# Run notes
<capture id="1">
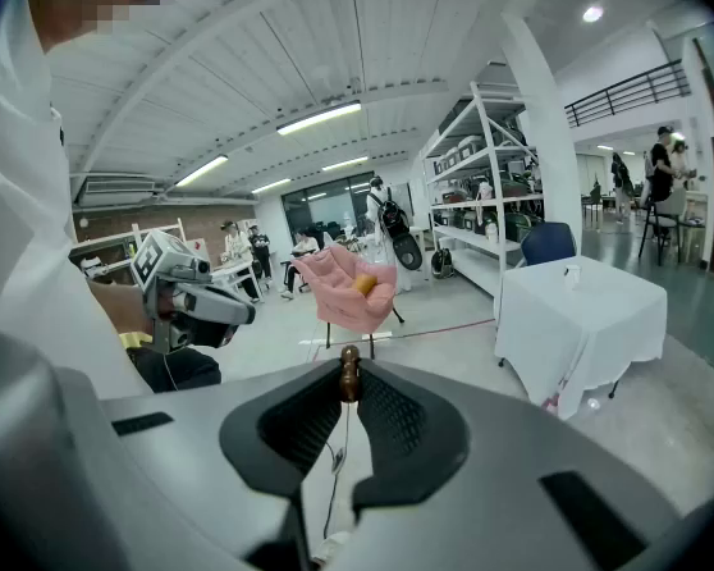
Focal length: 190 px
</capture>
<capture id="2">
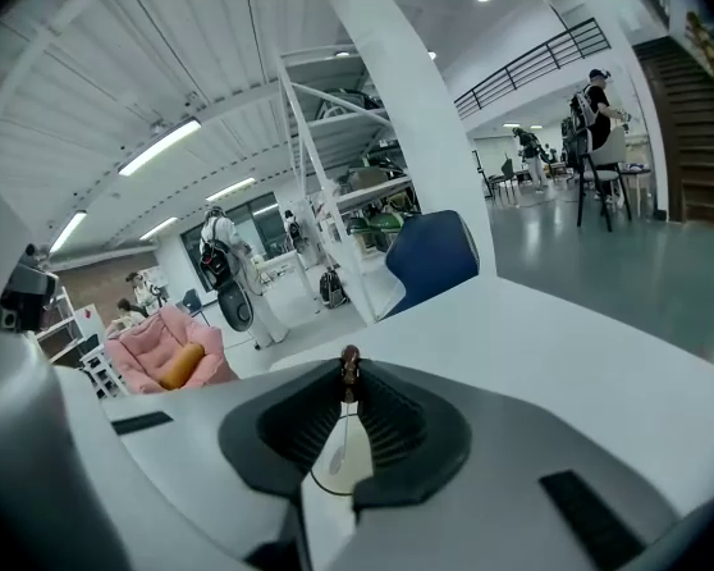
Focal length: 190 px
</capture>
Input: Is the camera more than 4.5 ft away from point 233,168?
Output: yes
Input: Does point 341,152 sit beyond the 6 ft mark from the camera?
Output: no
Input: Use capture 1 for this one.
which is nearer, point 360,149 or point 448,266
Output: point 448,266
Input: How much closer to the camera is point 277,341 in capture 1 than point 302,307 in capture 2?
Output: 1.9 ft
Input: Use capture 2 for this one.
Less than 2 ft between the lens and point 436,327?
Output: yes
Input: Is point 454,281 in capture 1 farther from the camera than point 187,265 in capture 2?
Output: no
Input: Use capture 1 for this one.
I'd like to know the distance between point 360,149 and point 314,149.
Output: ~4.0 ft
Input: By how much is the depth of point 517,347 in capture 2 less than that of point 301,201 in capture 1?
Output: 15.4 ft
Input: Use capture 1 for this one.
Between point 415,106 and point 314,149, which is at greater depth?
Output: point 314,149
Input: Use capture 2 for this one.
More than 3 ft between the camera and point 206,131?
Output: yes
